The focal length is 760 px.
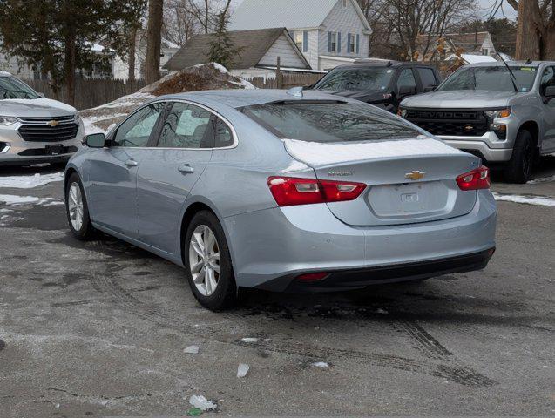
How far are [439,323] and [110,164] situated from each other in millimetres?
3304

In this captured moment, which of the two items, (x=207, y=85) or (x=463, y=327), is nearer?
(x=463, y=327)

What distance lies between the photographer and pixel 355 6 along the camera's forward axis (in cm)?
5656

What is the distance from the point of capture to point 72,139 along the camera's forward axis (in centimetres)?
1386

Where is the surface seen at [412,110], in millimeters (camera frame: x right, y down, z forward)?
(2170, -1589, 12266)

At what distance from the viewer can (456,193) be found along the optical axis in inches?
197

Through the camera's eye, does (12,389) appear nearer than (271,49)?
Yes

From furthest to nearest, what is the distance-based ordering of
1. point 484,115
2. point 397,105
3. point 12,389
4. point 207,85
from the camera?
point 207,85, point 397,105, point 484,115, point 12,389

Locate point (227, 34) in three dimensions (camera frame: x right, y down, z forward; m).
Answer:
(-2.61, -9.18, 40.12)

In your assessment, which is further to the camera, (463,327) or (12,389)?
(463,327)

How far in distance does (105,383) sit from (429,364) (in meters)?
1.80

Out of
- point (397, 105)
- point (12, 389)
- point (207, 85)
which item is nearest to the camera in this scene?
point (12, 389)

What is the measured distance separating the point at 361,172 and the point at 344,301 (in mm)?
1316

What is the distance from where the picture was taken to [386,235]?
182 inches

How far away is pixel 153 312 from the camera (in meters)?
5.37

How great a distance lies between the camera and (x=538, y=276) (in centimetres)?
636

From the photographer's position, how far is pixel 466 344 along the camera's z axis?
468 cm

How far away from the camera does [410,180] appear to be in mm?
4781

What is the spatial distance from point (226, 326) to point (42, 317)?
1.29m

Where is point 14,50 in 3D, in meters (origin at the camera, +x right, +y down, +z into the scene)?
(-9.88, -5.94, 28.67)

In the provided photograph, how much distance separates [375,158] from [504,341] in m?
1.39

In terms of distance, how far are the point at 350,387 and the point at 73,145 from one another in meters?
10.8

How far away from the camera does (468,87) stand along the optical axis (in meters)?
12.9
